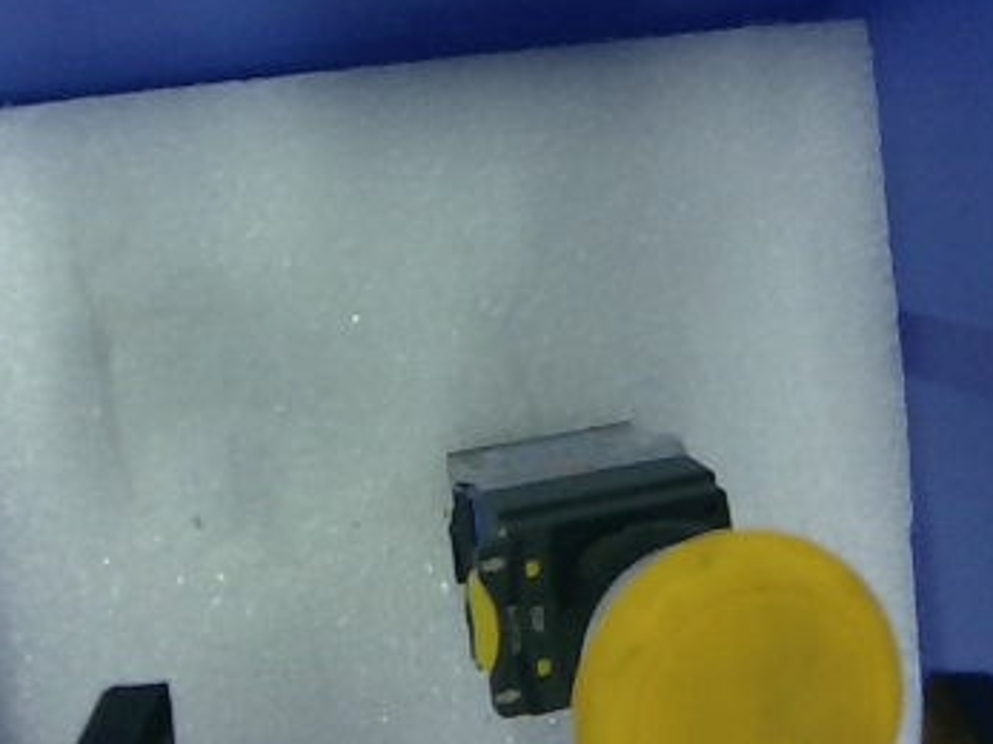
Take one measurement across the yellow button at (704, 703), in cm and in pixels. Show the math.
True size ~ 3.7 cm
Edge pixels: (573, 703), (899, 703)
Size in the image = 899 - 573 = 326 px
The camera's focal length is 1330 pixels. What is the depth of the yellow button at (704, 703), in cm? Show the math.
Depth = focal length * true size / size in the image = 1330 * 3.7 / 326 = 15.1 cm
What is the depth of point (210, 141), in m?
0.21
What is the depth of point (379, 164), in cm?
21.2
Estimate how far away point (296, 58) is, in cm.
20.9
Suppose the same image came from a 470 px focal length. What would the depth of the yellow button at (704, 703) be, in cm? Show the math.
Depth = focal length * true size / size in the image = 470 * 3.7 / 326 = 5.3 cm
